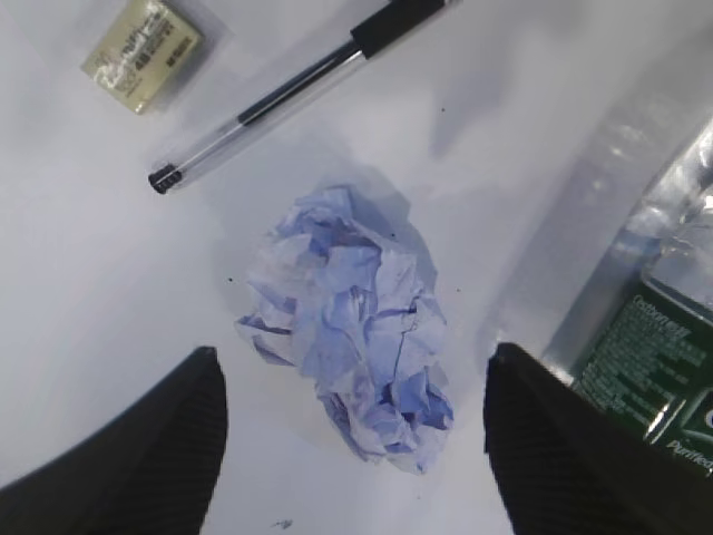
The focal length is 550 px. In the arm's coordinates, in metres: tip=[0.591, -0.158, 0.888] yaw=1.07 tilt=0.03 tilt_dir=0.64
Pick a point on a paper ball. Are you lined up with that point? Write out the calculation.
Paper ball: pixel (351, 313)
Where the gripper would land: (345, 272)
Error right in the picture ≈ 0.001 m
Error up in the picture ≈ -0.008 m
Picture right, in the arm's axes = (cos(yaw), sin(yaw)) = (cos(1.07), sin(1.07)) = (0.480, 0.877)
Picture up, in the arm's axes = (-sin(yaw), cos(yaw)) = (-0.877, 0.480)
Move = error right × picture right + error up × picture up = 0.001 × (0.480, 0.877) + (-0.008) × (-0.877, 0.480) = (0.007, -0.003) m
New position = tip + move = (0.591, -0.158) + (0.007, -0.003) = (0.598, -0.161) m
Length of the move = √(0.007² + (-0.003)²) = 0.008 m
Lined up (within 0.02 m)? 0.008 < 0.02, so yes
